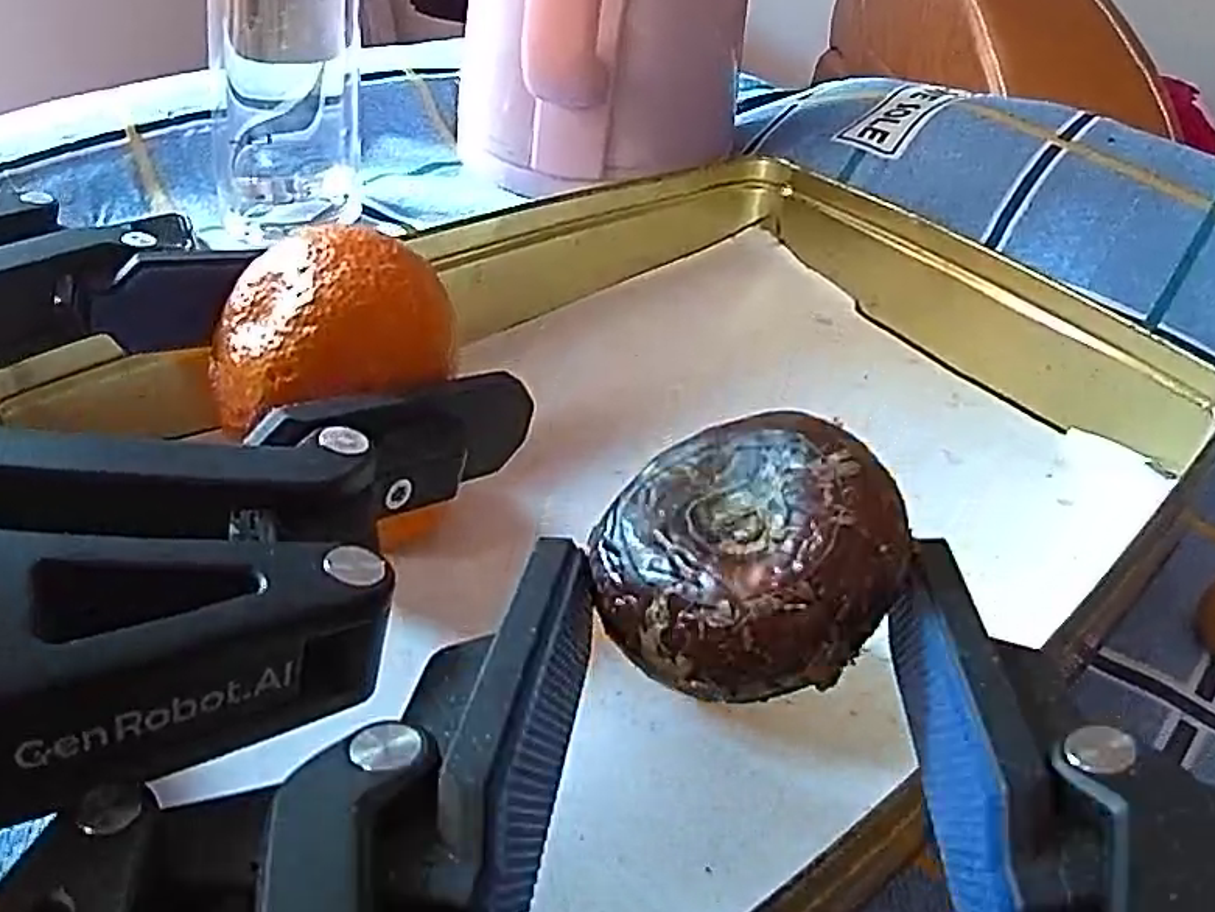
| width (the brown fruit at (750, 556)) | 0.035 meters |
